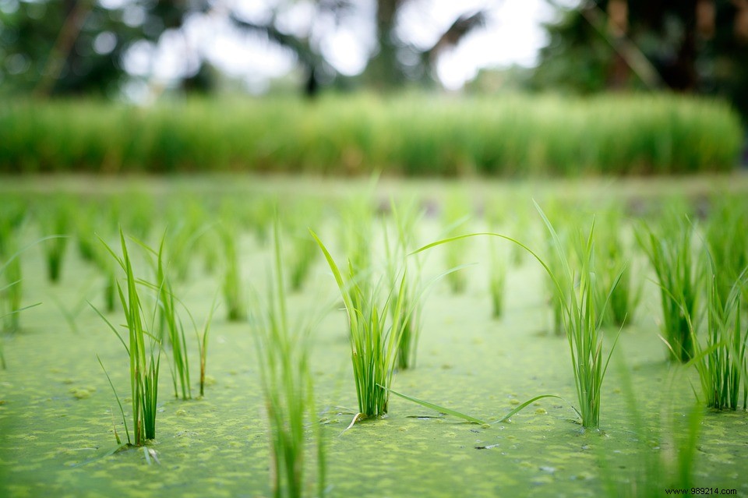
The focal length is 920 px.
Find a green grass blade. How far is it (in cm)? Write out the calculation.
Position in the image: (436, 407)
Opposite edges: (377, 385), (485, 424)
Span in the image = √((485 − 377)² + (424 − 385)²) = 115 px
Actual span ≈ 14.9 cm
Depth = focal length × actual span ÷ span in the image = 920 × 14.9 ÷ 115 = 119.2 cm
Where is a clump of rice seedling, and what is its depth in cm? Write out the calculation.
Position in the image: (574, 316)
Opposite edges: (535, 205), (599, 423)
Span in the image = √((599 − 535)² + (423 − 205)²) = 227 px
Actual span ≈ 29.8 cm
Depth = focal length × actual span ÷ span in the image = 920 × 29.8 ÷ 227 = 120.8 cm
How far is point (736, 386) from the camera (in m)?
1.238
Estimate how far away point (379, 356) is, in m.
1.255
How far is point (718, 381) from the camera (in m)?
1.233
